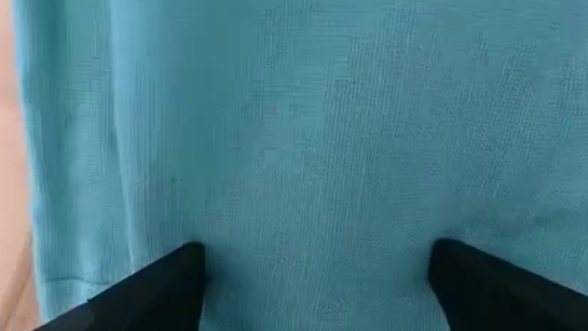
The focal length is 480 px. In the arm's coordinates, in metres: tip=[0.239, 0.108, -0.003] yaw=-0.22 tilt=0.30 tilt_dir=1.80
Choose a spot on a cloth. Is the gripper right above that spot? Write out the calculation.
Cloth: pixel (330, 89)
Going straight down, the gripper lands at: (325, 266)
Gap right in the image ≈ 0.000 m
Gap up in the image ≈ 0.040 m
Image right, in the arm's axes = (cos(yaw), sin(yaw)) = (cos(-0.22), sin(-0.22)) = (0.976, -0.218)
Image up, in the arm's axes = (-sin(yaw), cos(yaw)) = (0.218, 0.976)
Move = gap right · image right + gap up · image up = 0.000 · (0.976, -0.218) + 0.040 · (0.218, 0.976) = (0.009, 0.039) m
New position = tip + move = (0.239, 0.108) + (0.009, 0.039) = (0.248, 0.147) m
Length of the move = √(0.009² + 0.039²) = 0.040 m
Lined up (within 0.02 m)? 0.040 ≥ 0.02, so no
